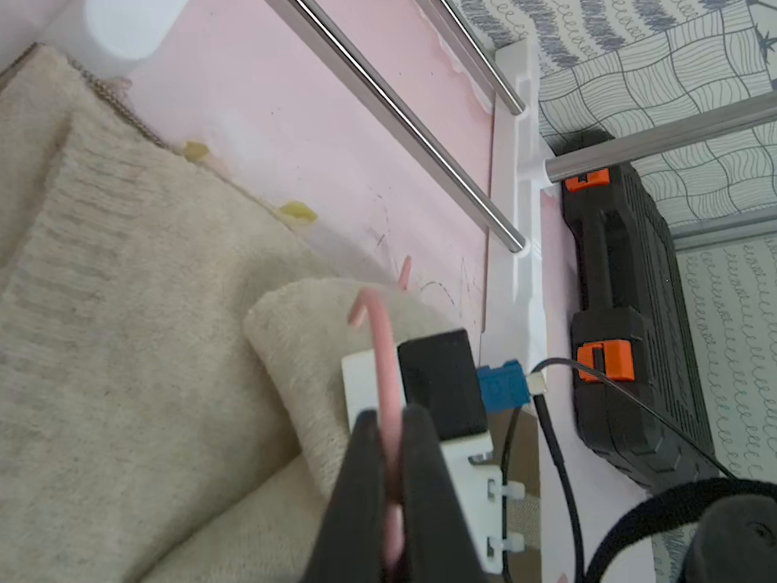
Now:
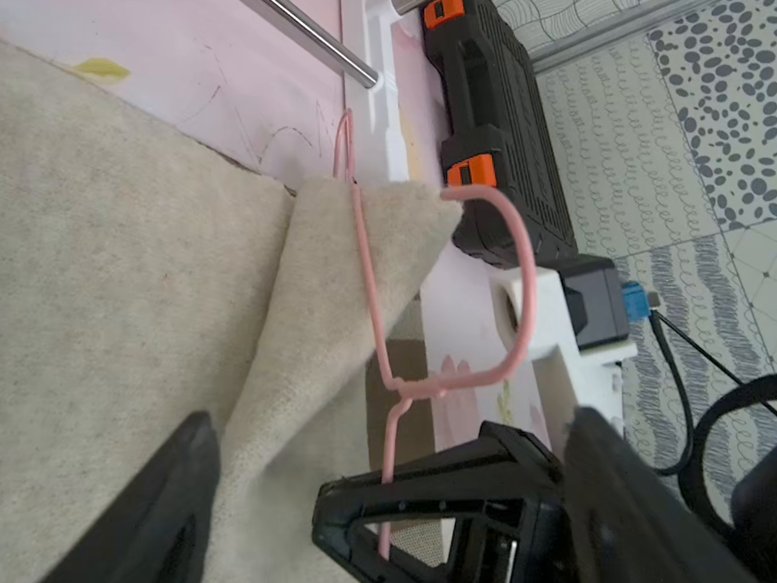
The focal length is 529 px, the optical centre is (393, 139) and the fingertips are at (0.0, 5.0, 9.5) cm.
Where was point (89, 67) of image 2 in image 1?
[289, 209]
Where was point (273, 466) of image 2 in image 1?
out of view
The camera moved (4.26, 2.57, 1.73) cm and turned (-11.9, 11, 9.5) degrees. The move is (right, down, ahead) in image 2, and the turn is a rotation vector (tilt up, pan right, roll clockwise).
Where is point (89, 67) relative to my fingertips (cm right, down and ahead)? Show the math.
Same point in image 1: (289, 209)
Lens distortion: small
With the camera's turn undone = (289, 209) rotated by (11.9, -11, -9.5) degrees = (184, 125)
Disparity in x = 184 - 89 = 95 px
Pixels from centre = 184 - 393 = -209 px
Depth = (focal length * move right - pixels from centre * move ahead) / disparity = (529 * 4.26 - (-209) * 1.73) / 95 = (2253.54 - (-361.57)) / 95 = 2615.11 / 95 = 27.5 cm
Right of the camera: about -15.8 cm
Down from the camera: about -3.5 cm
From the fingertips = (right, down, depth) - fingertips = (-15.8, -3.5, 27.5) - (0.0, 5.0, 9.5) = (-15.8, -8.5, 18.0) cm
Would the fingertips close on that exact spot? no
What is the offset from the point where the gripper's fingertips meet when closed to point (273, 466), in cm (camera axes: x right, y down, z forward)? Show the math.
Same point in image 1: out of view, so can't triangulate
Estimated depth: about 25.7 cm
Right of the camera: about -5.9 cm
Down from the camera: about 14.9 cm
From the fingertips = (right, down, depth) - fingertips = (-5.9, 14.9, 25.7) - (0.0, 5.0, 9.5) = (-5.9, 9.9, 16.2) cm
Would the fingertips close on that exact spot? no
